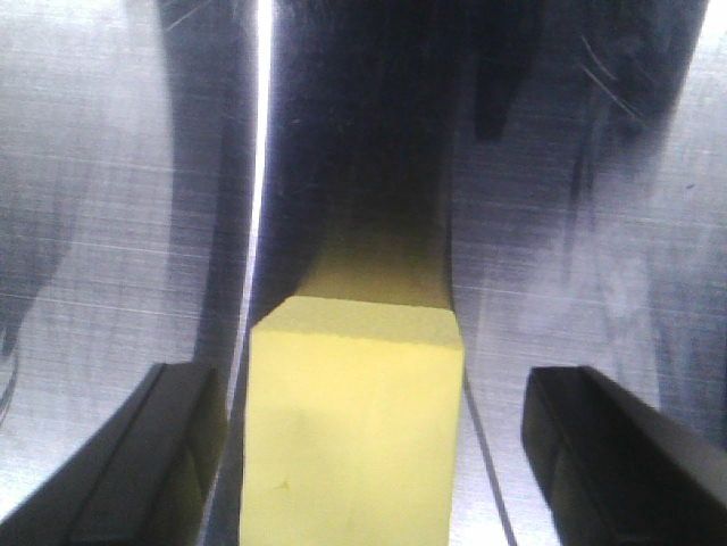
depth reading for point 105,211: 208 millimetres
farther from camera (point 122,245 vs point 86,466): point 122,245
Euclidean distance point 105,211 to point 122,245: 14 millimetres
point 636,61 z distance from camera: 185 millimetres
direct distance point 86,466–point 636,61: 191 millimetres
